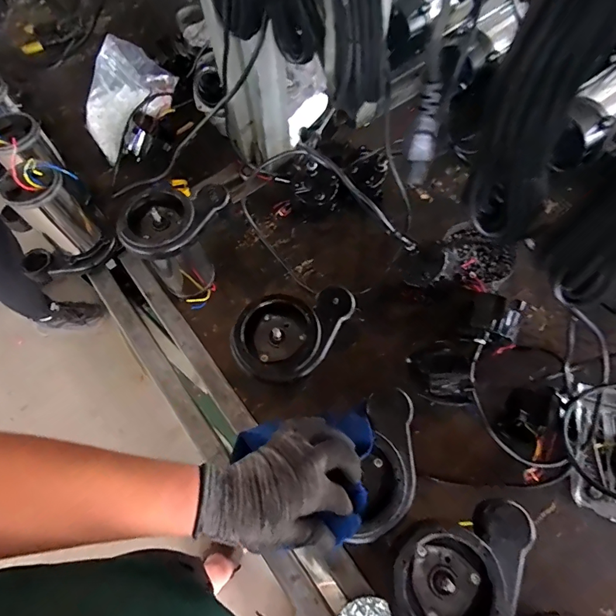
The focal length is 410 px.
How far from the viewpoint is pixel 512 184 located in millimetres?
343

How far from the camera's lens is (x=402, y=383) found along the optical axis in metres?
0.657

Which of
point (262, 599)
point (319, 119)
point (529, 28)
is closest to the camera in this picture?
point (529, 28)

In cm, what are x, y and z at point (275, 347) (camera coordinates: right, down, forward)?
(-4.3, 5.2, 54.1)

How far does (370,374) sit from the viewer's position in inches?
26.52

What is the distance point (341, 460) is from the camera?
1.362 ft

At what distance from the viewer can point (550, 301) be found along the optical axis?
722 mm

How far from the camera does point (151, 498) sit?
1.257ft

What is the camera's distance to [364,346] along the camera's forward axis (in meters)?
0.701

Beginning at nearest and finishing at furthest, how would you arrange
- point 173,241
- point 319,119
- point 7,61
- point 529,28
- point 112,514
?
point 529,28 < point 112,514 < point 173,241 < point 319,119 < point 7,61

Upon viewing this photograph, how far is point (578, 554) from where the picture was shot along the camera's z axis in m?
0.577

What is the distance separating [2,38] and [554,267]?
140.7 centimetres

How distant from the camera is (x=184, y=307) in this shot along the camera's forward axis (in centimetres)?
75.0

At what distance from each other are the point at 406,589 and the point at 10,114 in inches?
36.65

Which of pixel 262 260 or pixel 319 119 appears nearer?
pixel 262 260

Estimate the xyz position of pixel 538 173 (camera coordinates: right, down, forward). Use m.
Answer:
(0.182, -0.106, 0.322)

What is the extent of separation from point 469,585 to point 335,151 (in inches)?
31.45

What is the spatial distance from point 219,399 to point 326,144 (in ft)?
1.930

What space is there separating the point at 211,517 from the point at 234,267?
489mm

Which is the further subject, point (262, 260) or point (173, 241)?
point (262, 260)

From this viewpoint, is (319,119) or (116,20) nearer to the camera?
(319,119)

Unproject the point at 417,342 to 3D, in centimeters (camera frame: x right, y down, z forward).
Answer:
(18.5, 5.8, 68.8)

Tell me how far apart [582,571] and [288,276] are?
63.3cm
